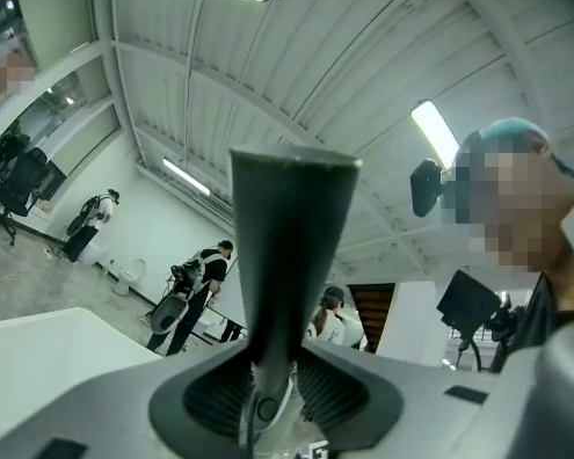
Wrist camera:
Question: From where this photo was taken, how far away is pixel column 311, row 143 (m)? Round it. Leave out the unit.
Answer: 1.6

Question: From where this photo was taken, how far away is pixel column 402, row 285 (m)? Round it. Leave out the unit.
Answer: 2.5

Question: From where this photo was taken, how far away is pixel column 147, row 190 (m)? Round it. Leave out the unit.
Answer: 3.3

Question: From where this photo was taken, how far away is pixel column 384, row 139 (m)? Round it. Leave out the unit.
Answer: 1.4

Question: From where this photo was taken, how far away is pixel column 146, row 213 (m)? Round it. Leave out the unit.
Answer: 3.2

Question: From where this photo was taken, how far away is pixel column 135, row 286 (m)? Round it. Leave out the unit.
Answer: 2.8

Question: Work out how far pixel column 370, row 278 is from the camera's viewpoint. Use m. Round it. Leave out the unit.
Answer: 2.9

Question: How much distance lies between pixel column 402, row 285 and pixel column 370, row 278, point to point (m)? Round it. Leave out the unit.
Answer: 0.6

